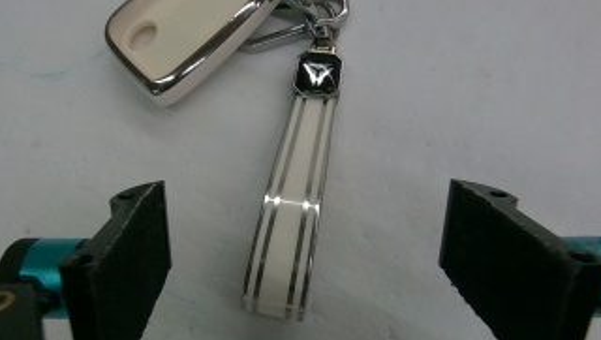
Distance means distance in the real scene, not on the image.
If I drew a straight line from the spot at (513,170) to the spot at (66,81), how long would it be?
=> ~0.161m
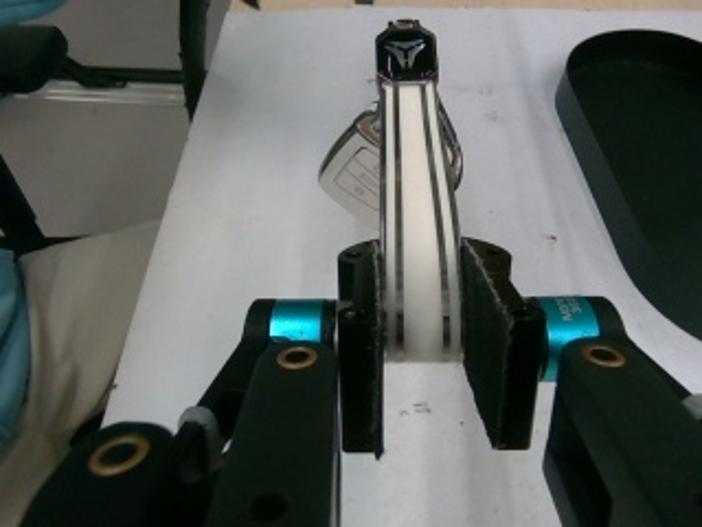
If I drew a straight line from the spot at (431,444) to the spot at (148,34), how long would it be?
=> ~1.732m
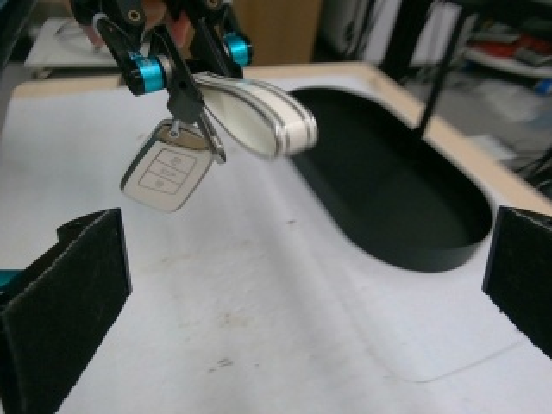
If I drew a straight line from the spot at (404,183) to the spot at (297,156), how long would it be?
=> ~0.123m
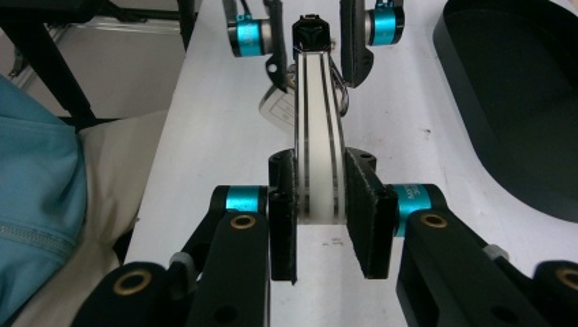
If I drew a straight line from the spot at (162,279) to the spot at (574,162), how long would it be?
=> ~0.358m
